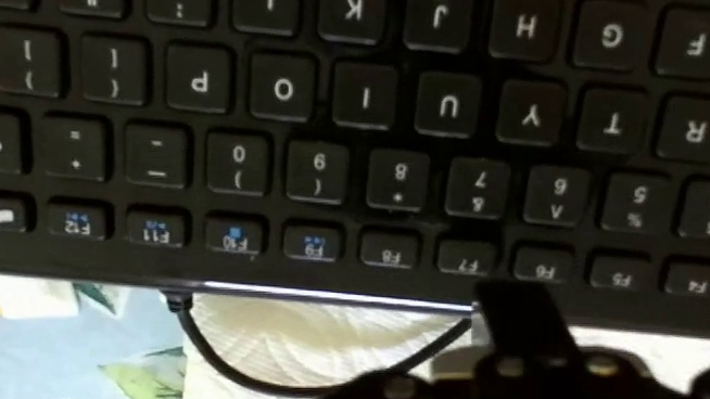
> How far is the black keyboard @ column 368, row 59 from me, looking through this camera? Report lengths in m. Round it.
0.18 meters.
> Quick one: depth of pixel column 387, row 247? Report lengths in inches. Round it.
8 inches.
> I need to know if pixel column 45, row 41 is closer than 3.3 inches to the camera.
Nope.
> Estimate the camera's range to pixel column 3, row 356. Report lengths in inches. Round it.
10 inches.
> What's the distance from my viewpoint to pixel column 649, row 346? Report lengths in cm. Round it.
23 centimeters.
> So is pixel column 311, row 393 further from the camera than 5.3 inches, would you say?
Yep.
